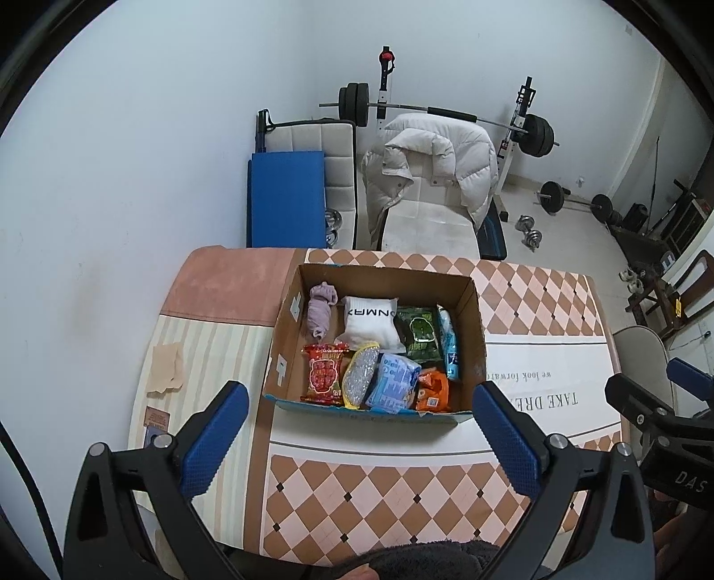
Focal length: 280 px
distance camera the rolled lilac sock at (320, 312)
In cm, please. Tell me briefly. Roughly 51.2cm.
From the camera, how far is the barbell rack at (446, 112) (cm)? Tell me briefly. Roughly 140.8cm from the viewpoint.
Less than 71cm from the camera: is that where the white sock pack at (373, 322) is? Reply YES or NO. YES
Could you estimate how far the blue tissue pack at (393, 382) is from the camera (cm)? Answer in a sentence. The blue tissue pack at (393, 382) sits about 43.1cm away.
